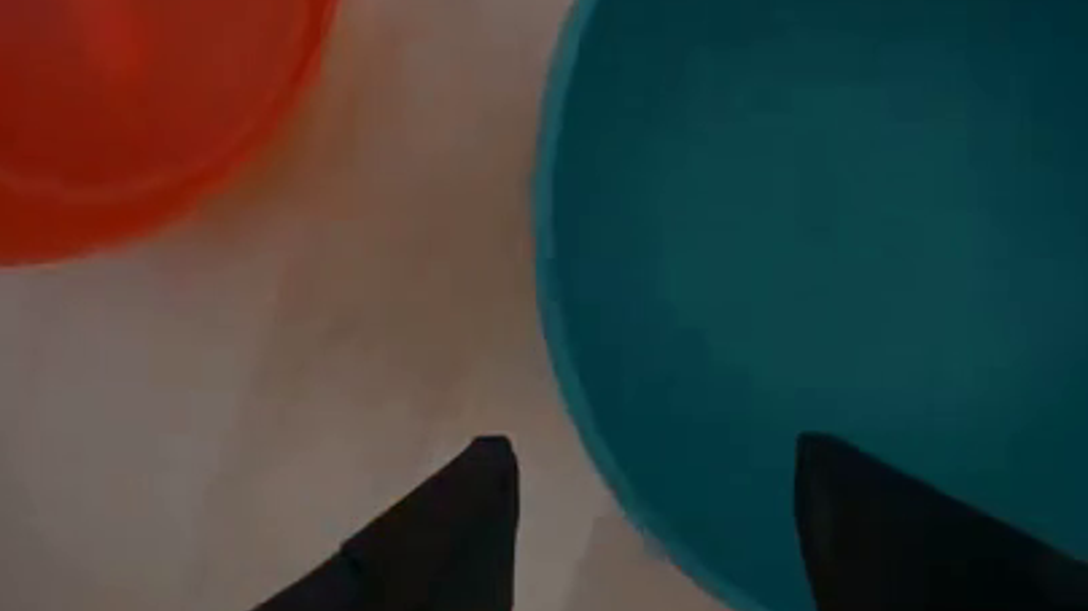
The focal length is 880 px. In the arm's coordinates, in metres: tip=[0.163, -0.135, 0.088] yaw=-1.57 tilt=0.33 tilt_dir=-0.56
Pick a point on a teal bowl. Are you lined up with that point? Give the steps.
Teal bowl: at (984, 178)
Going straight down, the gripper lands at: (554, 372)
Error right in the image ≈ 0.095 m
Error up in the image ≈ 0.045 m
Image right, in the arm's axes = (cos(yaw), sin(yaw)) = (cos(-1.57), sin(-1.57)) = (0.001, -1.000)
Image up, in the arm's axes = (-sin(yaw), cos(yaw)) = (1.000, 0.001)
Move = error right × image right + error up × image up = 0.095 × (0.001, -1.000) + 0.045 × (1.000, 0.001) = (0.045, -0.095) m
Goal = tip + move = (0.163, -0.135) + (0.045, -0.095) = (0.208, -0.230) m
Distance to move = √(0.045² + (-0.095)²) = 0.105 m
Lined up (within 0.02 m)? 0.105 ≥ 0.02, so no
